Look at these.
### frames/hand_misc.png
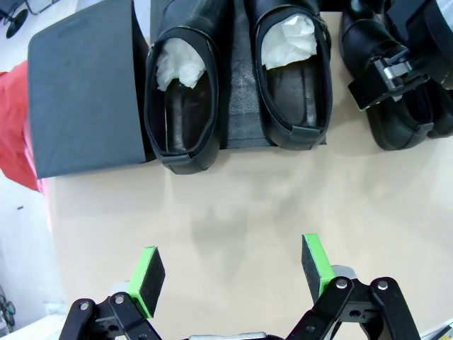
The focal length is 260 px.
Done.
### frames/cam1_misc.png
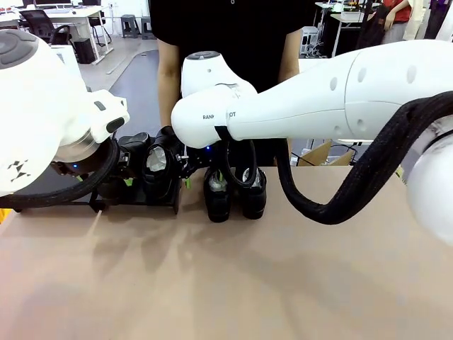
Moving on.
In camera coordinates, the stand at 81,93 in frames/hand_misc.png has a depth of three hundred twelve millimetres.
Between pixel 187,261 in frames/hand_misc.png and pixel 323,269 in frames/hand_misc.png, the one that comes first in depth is pixel 323,269 in frames/hand_misc.png.
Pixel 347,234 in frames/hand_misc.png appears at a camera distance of three hundred forty millimetres.
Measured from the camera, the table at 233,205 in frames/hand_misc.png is three hundred sixty-four millimetres away.
